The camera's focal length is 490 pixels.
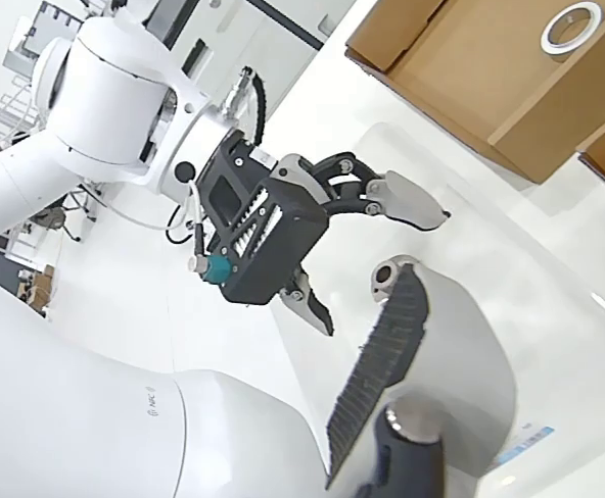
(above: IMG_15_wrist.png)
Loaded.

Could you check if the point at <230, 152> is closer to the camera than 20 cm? No
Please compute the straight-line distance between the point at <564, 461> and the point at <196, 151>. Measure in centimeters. ~31.4 cm
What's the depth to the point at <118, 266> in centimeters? 339.4 cm from the camera.
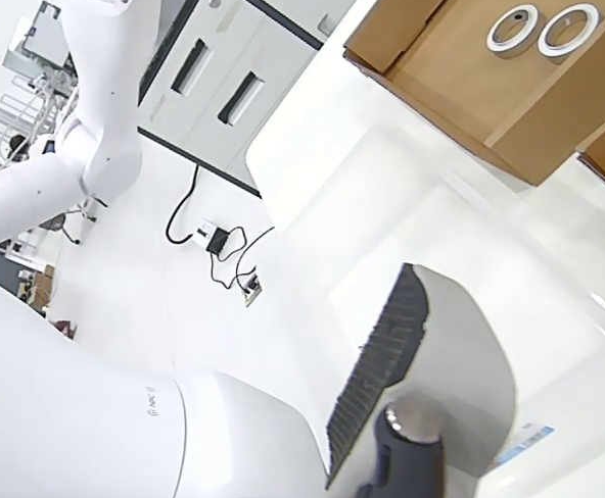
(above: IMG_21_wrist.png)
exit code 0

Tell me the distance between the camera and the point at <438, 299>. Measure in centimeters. About 9.5 cm from the camera.
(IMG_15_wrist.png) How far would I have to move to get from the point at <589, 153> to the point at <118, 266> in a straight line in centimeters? It comes to 339.9 cm.
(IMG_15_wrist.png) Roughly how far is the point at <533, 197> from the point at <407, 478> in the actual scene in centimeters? Around 42.8 cm.
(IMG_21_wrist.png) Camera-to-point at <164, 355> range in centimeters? Close to 231.8 cm.
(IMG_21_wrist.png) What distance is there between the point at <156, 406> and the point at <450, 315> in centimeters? Looks like 44.5 cm.
